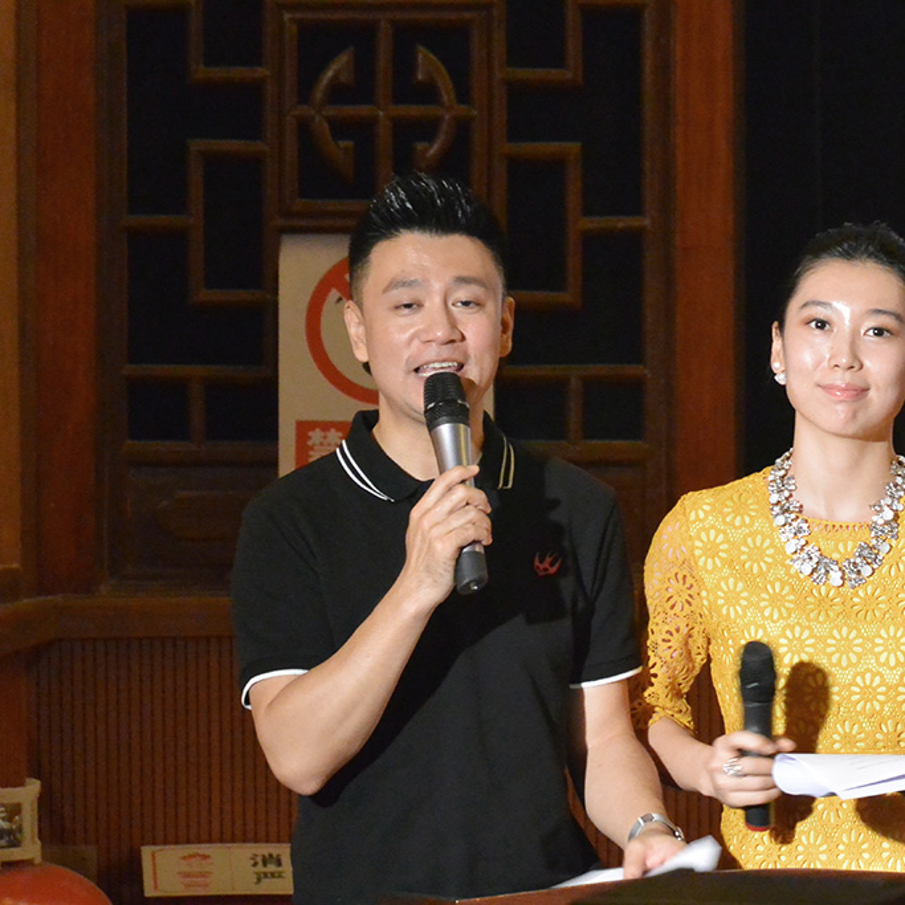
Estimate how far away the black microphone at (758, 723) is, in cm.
1168.0
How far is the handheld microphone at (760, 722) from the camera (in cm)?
1168.0
